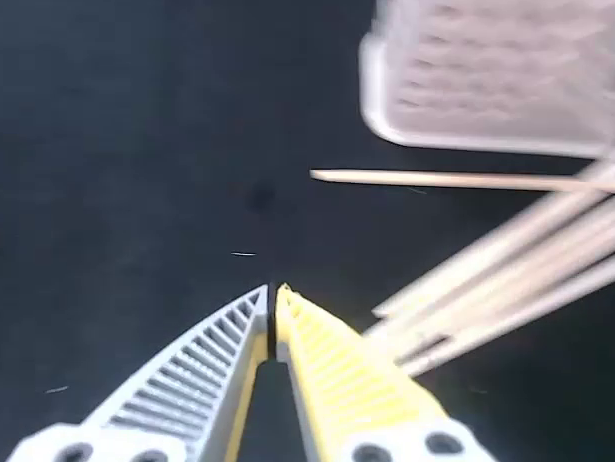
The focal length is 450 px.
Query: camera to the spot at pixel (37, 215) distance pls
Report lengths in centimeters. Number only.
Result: 23.8
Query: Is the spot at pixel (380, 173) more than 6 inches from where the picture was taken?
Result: Yep
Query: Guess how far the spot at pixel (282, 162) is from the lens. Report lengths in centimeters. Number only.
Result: 25.1
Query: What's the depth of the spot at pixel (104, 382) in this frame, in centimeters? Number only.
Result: 21.9
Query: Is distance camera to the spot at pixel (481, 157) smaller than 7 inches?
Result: Nope
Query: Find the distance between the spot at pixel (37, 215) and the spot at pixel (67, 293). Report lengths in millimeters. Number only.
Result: 46
